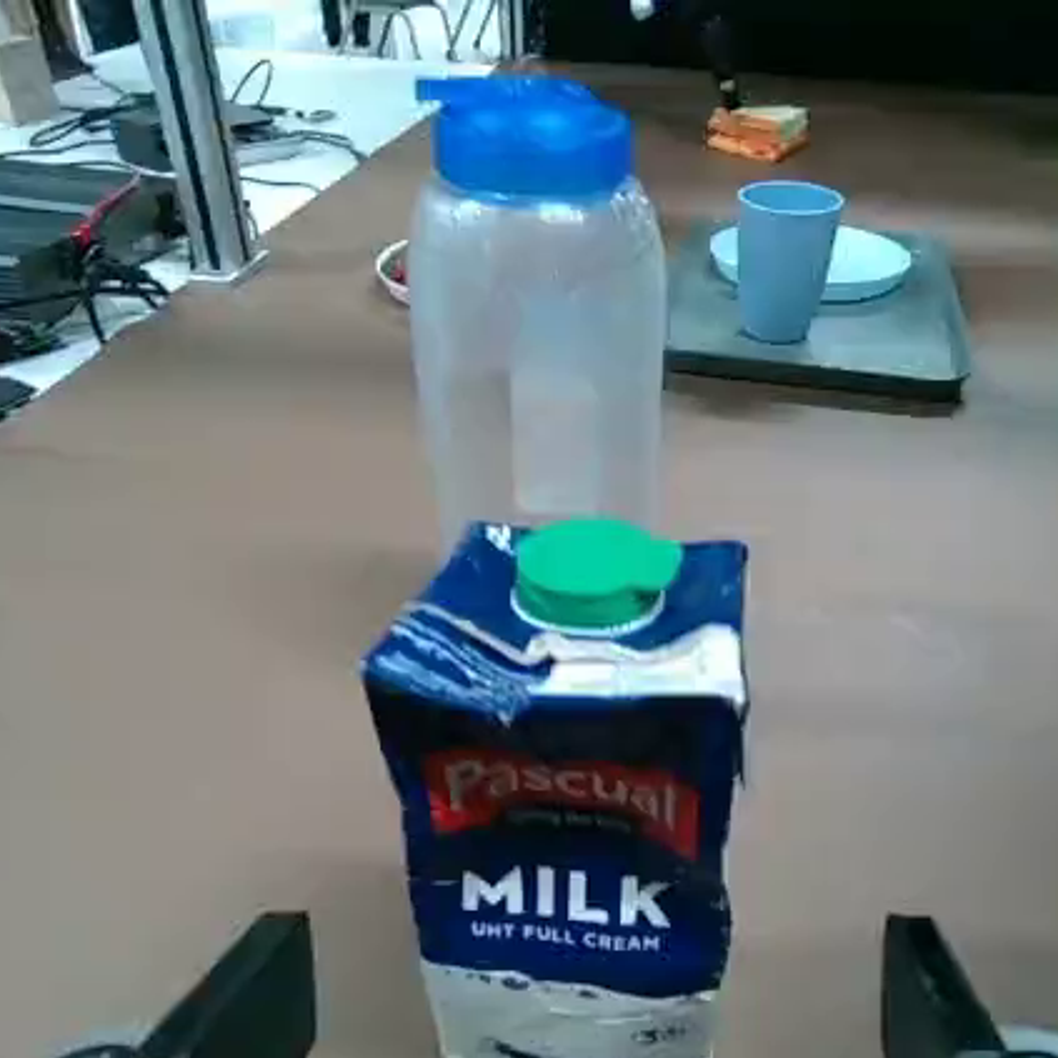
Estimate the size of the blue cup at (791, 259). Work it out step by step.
True size ≈ 12.2 cm
Endpoints: (791, 181), (791, 341)
Apparent size = 341 - 181 = 160 px
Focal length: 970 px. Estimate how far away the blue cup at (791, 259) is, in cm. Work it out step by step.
Distance = focal length * true size / apparent size = 970 * 12.2 / 160 = 74.0 cm
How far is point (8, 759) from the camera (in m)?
0.410
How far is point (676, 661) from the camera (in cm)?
18.0
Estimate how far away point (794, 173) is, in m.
1.210
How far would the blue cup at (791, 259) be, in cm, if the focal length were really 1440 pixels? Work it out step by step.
Distance = focal length * true size / apparent size = 1440 * 12.2 / 160 = 109.8 cm
